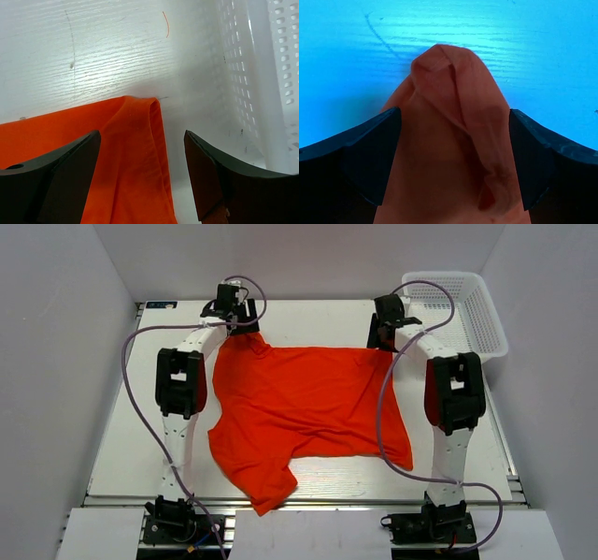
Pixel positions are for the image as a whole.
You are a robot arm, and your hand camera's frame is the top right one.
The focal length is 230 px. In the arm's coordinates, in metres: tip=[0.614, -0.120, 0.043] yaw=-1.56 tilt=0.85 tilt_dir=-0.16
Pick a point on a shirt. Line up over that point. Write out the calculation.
Shirt: at (454, 86)
Going straight down, the gripper lands at: (451, 111)
Gap right in the image ≈ 0.002 m
Gap up in the image ≈ 0.018 m
Image right, in the arm's axes = (cos(yaw), sin(yaw)) = (cos(-1.56), sin(-1.56)) = (0.011, -1.000)
Image up, in the arm's axes = (-sin(yaw), cos(yaw)) = (1.000, 0.011)
Move = gap right * image right + gap up * image up = 0.002 * (0.011, -1.000) + 0.018 * (1.000, 0.011) = (0.018, -0.002) m
Target = tip + move = (0.614, -0.120) + (0.018, -0.002) = (0.632, -0.122) m
Distance to move = sqrt(0.018^2 + (-0.002)^2) = 0.018 m
Lined up already (within 0.02 m)? 0.018 < 0.02, so yes
